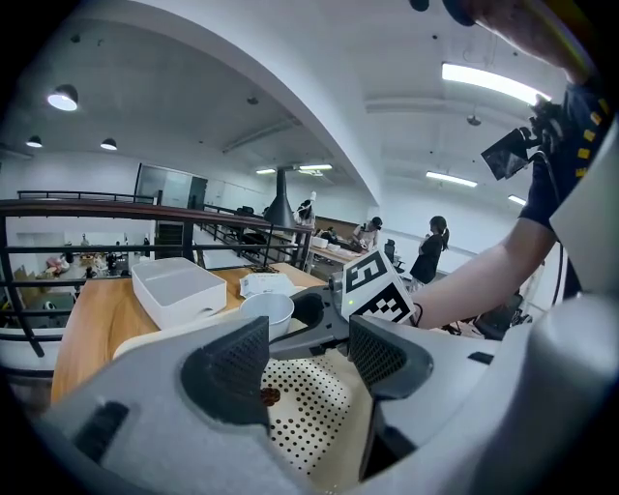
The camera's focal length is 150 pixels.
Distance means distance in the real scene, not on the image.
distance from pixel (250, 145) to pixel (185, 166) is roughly 2.46 m
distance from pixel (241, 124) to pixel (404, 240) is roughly 5.90 m
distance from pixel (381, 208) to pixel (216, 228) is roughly 4.97 m
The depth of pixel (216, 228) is 3.49 m.
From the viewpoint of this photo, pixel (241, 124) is 3.14 m away.
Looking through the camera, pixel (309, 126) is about 1.35 m away.
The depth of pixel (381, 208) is 4.37 m.
